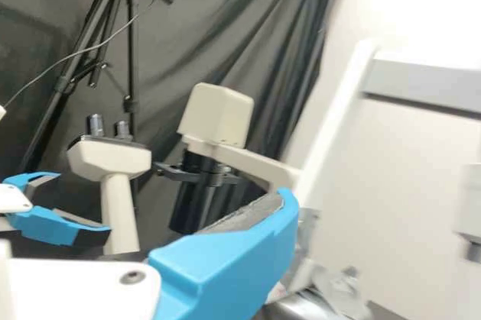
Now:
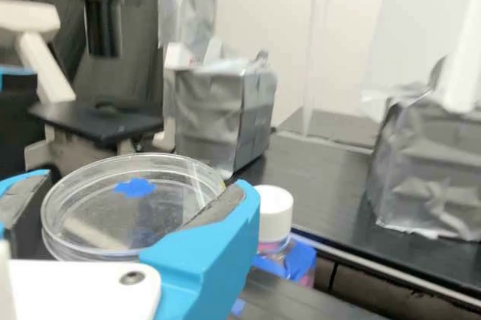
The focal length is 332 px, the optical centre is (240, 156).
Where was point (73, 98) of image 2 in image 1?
[136, 247]
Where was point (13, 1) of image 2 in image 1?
[115, 142]
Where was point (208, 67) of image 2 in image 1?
[299, 305]
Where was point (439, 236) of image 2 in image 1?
out of view
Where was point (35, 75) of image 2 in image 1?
[109, 230]
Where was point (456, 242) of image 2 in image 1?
out of view
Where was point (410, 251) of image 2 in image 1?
out of view
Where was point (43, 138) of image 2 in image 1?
hidden
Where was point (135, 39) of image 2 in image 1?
hidden
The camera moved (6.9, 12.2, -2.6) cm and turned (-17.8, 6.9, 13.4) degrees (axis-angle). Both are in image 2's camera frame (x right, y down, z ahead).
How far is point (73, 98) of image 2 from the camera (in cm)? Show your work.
In image 1: (136, 247)
Lens distortion: small
Corrected for the turn = (136, 247) rotated by (17.8, -6.9, -13.4) degrees = (109, 170)
Shift in y = 170 - 98 = 72 px
Pixels from centre = 170 - 156 = 14 px
Depth = (focal length * move down - pixels from centre * move ahead) / shift = (332 * 12.2 - 14 * (-2.6)) / 72 = (4050.4 - (-36.4)) / 72 = 4086.8 / 72 = 56.8 cm
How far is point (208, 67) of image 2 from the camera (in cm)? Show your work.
In image 1: (299, 305)
Lens distortion: small
Corrected for the turn = (299, 305) rotated by (17.8, -6.9, -13.4) degrees = (274, 181)
Shift in y = 181 - 67 = 114 px
Pixels from centre = 181 - 156 = 25 px
Depth = (focal length * move down - pixels from centre * move ahead) / shift = (332 * 12.2 - 25 * (-2.6)) / 114 = (4050.4 - (-65)) / 114 = 4115.4 / 114 = 36.1 cm
